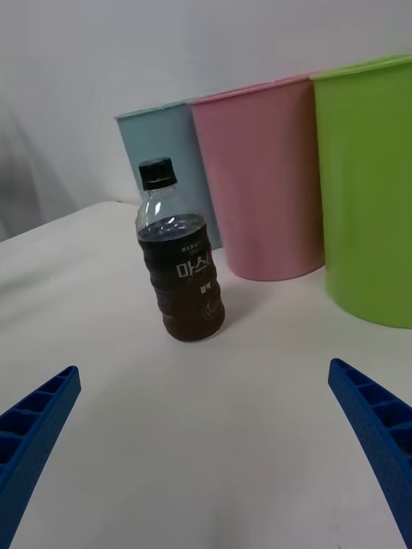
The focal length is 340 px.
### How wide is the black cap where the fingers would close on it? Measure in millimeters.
My estimate is 28 mm.

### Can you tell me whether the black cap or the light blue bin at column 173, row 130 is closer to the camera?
It looks like the black cap is nearer.

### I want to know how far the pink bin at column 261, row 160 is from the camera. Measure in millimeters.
It's about 354 mm away.

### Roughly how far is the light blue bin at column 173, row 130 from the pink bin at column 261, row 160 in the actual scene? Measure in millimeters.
Straight line: 153 mm.

